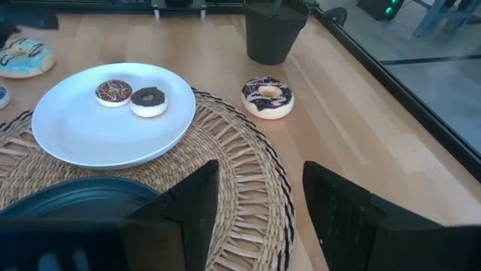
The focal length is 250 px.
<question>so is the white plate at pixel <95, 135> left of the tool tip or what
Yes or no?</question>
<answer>Yes.</answer>
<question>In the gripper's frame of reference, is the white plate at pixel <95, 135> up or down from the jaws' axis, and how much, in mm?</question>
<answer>The TCP, moving up or down in the gripper frame to center on the white plate at pixel <95, 135>, needs to go 53 millimeters down.</answer>
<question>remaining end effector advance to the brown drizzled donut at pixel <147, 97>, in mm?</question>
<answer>Roughly 240 millimeters ahead of the tips.</answer>
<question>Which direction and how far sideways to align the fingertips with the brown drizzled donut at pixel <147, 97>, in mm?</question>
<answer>140 millimeters to the left to line up with the brown drizzled donut at pixel <147, 97>.</answer>
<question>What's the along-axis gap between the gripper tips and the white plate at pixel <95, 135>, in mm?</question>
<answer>The white plate at pixel <95, 135>: 195 millimeters.</answer>
